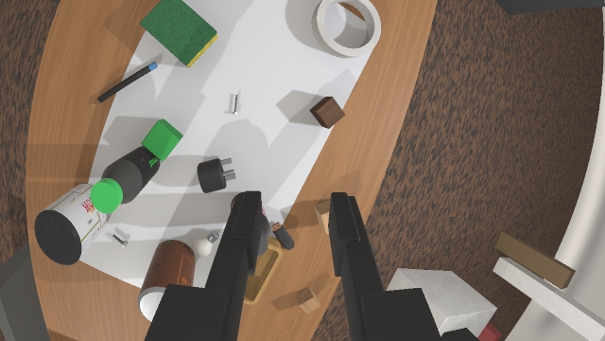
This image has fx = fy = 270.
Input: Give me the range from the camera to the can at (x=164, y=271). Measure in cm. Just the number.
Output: 29.1
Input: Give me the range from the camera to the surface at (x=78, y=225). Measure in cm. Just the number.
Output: 23.9
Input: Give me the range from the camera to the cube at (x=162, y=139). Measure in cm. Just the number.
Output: 30.1
